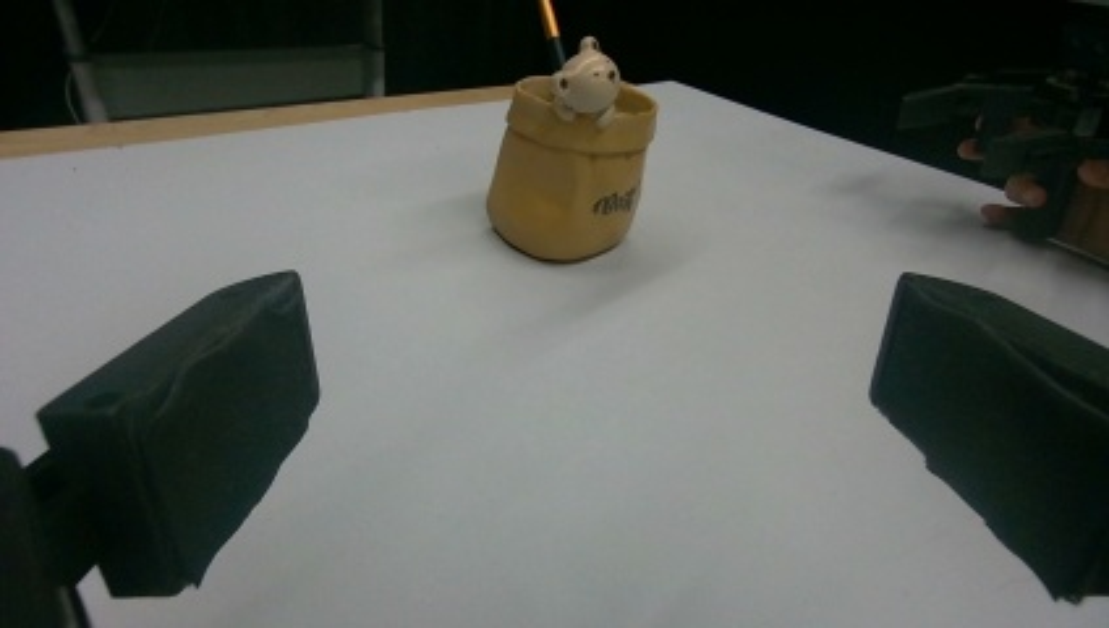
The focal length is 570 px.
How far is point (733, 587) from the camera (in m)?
0.16
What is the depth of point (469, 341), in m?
0.24
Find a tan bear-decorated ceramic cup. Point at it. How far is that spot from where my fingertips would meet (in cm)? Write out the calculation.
Where the fingertips would meet: at (605, 324), depth ≈ 11.2 cm
Tan bear-decorated ceramic cup: at (568, 176), depth ≈ 27.5 cm
Forward = object depth − fingertip depth = 27.5 − 11.2 = 16.3 cm
Right of the fingertips ≈ -0.3 cm
Down from the fingertips ≈ -6.9 cm
Straight-line distance = √(forward² + right² + down²) = √(16.3² + (-0.3)² + (-6.9)²) = 17.7 cm
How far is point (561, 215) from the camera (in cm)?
28.4
